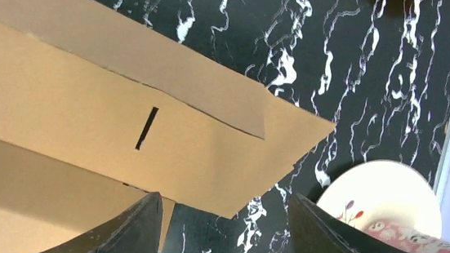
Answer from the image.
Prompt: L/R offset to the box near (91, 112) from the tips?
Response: 104 mm to the left

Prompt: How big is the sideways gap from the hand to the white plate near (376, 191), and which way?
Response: 193 mm to the right

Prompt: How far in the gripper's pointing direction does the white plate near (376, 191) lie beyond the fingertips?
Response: 150 mm

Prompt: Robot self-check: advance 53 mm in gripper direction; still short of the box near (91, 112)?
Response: yes

